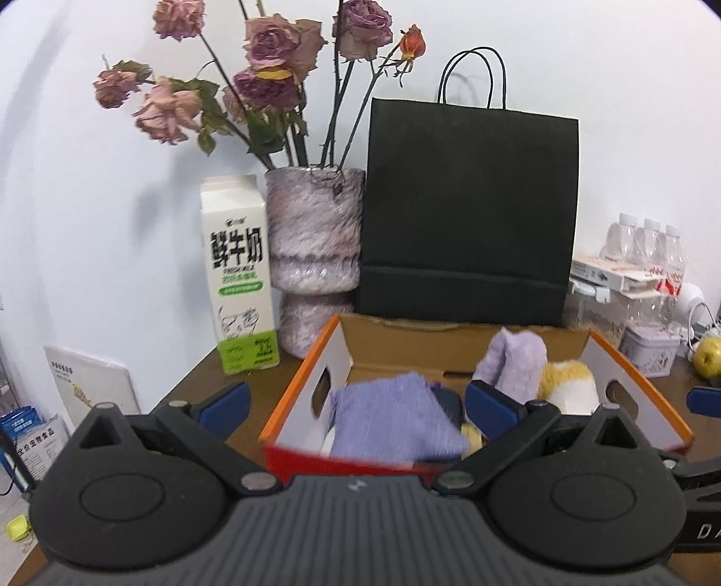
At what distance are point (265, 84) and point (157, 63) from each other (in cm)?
41.7

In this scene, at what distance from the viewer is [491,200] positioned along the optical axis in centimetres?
34.9

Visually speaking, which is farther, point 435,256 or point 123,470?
point 435,256

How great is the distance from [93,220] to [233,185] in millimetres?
458

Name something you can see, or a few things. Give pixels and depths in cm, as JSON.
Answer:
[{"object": "open cardboard box", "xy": [627, 368], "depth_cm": 26.2}, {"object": "black paper bag", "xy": [468, 217], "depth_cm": 36.0}, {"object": "purple cloth", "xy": [397, 419], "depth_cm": 26.9}, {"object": "milk carton", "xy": [242, 275], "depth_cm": 36.2}]

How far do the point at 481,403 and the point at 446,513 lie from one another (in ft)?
0.255

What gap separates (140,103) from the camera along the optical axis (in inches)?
17.91

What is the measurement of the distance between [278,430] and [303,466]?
1.31 inches

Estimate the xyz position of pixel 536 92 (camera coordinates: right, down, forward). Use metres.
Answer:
(0.272, -0.316, 0.385)

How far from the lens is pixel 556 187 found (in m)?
0.320

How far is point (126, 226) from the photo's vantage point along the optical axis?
0.534m

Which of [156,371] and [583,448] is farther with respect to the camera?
[156,371]

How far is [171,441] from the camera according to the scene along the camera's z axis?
0.250ft

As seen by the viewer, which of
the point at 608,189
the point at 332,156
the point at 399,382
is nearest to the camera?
the point at 399,382

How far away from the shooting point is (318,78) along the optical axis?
0.422 m

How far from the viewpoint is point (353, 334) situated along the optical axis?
1.305 feet

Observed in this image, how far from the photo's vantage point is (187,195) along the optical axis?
503mm

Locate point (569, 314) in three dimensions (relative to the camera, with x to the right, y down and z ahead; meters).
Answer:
(0.274, 0.018, 0.375)
